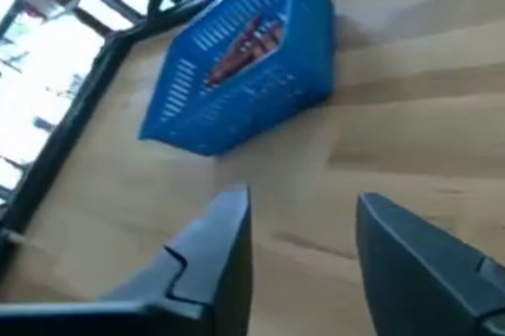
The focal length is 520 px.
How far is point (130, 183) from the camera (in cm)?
50.5
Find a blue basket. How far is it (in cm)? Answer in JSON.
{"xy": [202, 119], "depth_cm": 35.7}
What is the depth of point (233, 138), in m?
0.380
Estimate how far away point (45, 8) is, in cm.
240.6
